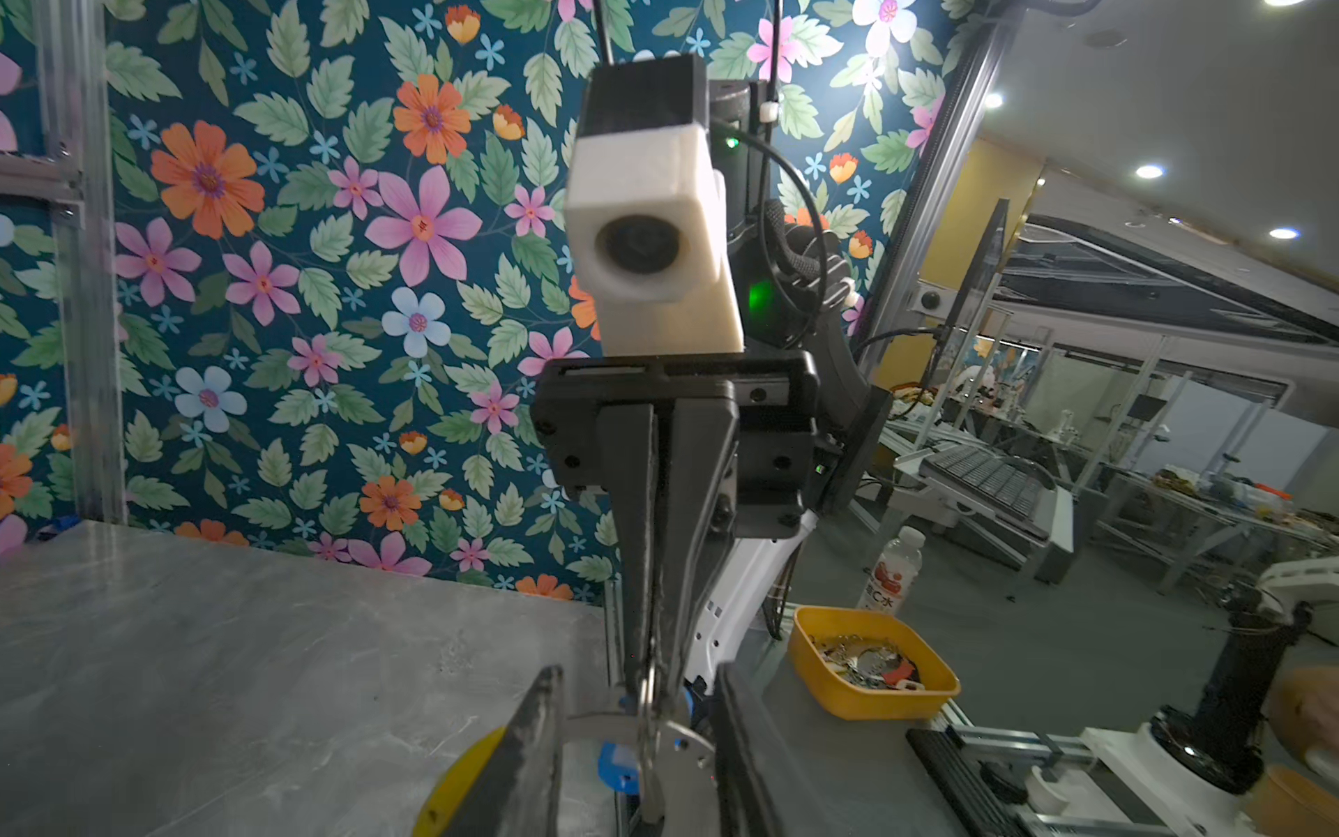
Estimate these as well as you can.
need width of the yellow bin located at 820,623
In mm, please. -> It's about 266 millimetres across.
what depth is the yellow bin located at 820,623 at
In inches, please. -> The yellow bin located at 820,623 sits about 31.2 inches away.
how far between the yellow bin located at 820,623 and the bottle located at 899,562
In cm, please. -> I get 20.2 centimetres.
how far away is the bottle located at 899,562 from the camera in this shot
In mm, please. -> I'd estimate 863 millimetres.
